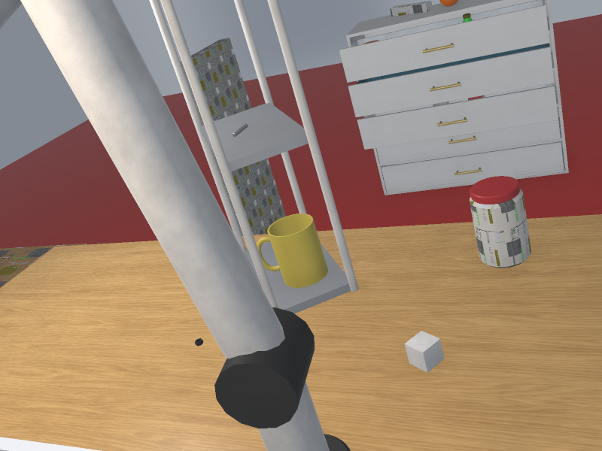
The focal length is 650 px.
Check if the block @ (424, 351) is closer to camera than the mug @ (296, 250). yes
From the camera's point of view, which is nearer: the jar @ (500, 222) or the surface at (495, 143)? the jar @ (500, 222)
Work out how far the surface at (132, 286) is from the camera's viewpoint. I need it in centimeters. about 145.3 centimetres
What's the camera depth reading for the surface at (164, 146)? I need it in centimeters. about 59.4 centimetres
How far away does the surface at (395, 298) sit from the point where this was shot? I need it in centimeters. about 112.3 centimetres
